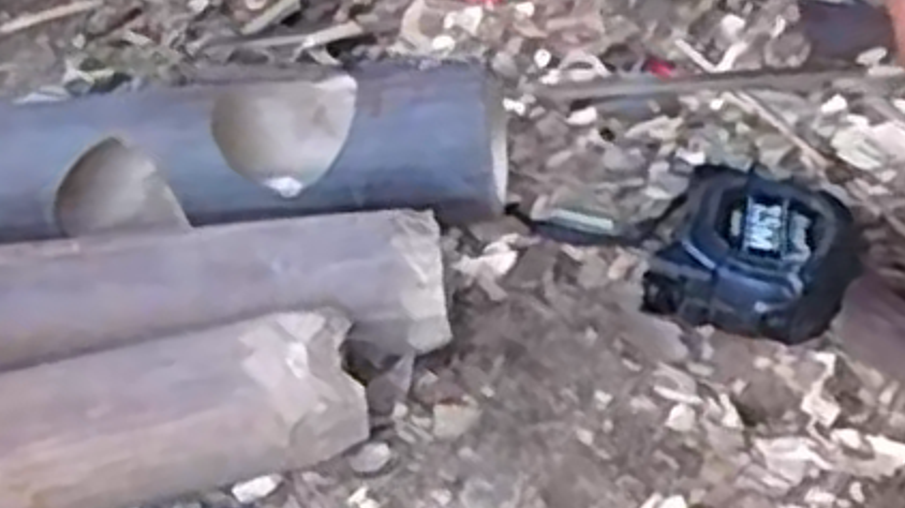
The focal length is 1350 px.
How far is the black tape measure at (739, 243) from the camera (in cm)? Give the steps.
Endpoints: (662, 232), (852, 283)
True size ~ 8.8 cm
Apparent size = sqrt((852 - 662)**2 + (283 - 232)**2) = 197 px
Distance = focal length * true size / apparent size = 1350 * 8.8 / 197 = 60.3 cm
